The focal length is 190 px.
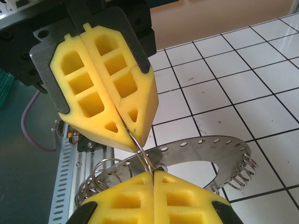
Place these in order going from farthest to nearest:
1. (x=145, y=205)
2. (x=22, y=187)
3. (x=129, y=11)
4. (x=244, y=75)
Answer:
(x=244, y=75) > (x=22, y=187) > (x=129, y=11) > (x=145, y=205)

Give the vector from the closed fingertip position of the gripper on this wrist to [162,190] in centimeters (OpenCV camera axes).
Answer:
(0.3, -0.5, -2.3)

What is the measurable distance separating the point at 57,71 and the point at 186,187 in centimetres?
7.9

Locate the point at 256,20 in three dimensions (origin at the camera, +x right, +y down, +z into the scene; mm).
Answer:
(405, -352, 689)

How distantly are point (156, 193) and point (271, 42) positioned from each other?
2.154 ft

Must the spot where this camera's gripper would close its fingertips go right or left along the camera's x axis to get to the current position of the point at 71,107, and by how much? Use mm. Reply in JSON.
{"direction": "left", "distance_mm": 39}

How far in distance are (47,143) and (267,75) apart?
59.8 centimetres

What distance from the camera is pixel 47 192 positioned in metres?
0.391

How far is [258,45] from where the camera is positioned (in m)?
0.560

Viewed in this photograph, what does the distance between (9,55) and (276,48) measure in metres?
0.644

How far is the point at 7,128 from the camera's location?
21.19 inches

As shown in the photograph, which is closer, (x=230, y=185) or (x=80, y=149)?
(x=230, y=185)

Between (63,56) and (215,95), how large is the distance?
43.4cm

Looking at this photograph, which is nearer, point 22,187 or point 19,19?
point 19,19

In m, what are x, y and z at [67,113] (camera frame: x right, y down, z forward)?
(-0.038, 0.000, 0.086)

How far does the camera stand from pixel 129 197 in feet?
0.233

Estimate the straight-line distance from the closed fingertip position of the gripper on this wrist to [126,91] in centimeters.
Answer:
4.8

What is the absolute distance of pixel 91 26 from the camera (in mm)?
92

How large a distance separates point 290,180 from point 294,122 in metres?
0.132

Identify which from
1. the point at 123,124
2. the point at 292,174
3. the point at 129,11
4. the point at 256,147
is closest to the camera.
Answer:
the point at 123,124

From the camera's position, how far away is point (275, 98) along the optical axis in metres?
0.428

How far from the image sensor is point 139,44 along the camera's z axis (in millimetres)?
92

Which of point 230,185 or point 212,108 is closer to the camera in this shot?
point 230,185

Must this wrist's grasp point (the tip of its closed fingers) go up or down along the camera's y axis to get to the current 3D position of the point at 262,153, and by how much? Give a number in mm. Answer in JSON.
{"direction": "down", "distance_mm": 43}

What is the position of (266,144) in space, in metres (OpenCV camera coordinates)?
(0.233, 0.061, 0.366)

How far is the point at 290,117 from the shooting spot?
1.285 feet

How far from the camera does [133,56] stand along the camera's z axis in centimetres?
9.1
